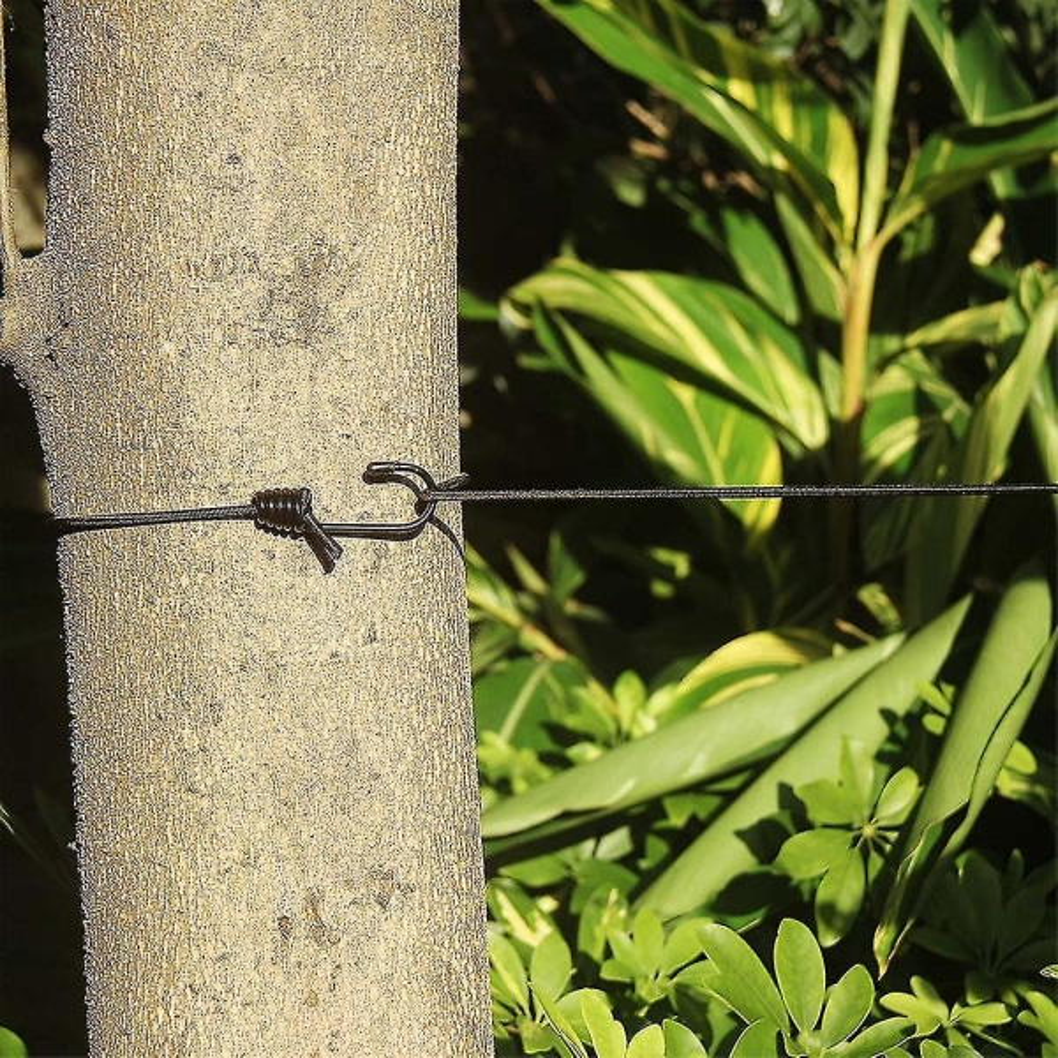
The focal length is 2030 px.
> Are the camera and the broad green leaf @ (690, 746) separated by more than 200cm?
no
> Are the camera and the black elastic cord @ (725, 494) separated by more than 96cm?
no
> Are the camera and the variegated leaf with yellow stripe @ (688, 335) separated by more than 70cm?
yes
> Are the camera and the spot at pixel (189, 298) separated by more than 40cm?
yes
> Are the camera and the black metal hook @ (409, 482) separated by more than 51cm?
yes
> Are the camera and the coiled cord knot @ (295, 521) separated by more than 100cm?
no
